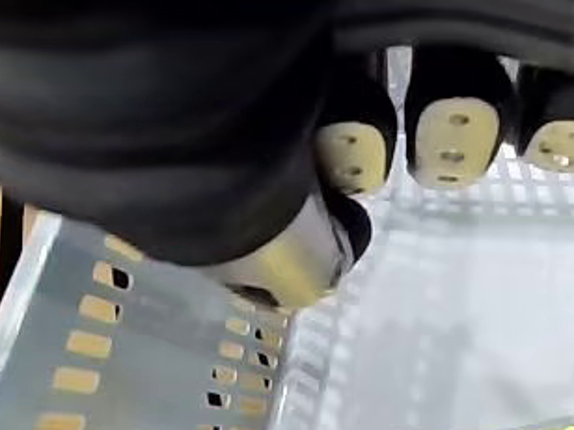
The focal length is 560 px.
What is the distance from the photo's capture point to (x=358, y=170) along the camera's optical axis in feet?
0.310

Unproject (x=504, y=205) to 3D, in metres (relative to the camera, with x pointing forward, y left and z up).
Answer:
(0.364, -0.146, 0.006)

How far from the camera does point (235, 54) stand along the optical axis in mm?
56

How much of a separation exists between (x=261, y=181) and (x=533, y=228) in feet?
1.066

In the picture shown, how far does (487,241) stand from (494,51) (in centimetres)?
31.1

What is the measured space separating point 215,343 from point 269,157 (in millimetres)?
251

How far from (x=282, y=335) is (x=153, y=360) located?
0.102 metres

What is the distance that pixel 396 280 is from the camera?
374 millimetres

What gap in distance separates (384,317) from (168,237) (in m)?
0.309

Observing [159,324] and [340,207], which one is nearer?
[340,207]

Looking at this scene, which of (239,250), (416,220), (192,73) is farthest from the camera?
(416,220)

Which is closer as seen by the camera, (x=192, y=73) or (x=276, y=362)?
(x=192, y=73)

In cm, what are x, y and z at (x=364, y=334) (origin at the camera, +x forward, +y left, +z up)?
(36.7, -5.1, -7.8)

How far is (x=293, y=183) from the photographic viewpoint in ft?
0.243

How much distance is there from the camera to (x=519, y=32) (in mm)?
65

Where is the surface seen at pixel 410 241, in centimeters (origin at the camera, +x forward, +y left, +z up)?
(37.9, -8.5, -1.8)

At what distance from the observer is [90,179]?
0.067 meters

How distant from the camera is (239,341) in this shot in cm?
32.3

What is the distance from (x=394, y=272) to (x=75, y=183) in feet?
1.070

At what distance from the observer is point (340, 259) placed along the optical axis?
0.102m

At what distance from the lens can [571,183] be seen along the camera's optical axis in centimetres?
34.8

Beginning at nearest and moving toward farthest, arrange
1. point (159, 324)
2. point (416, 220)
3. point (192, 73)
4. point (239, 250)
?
point (192, 73)
point (239, 250)
point (159, 324)
point (416, 220)

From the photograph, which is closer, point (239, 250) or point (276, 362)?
point (239, 250)
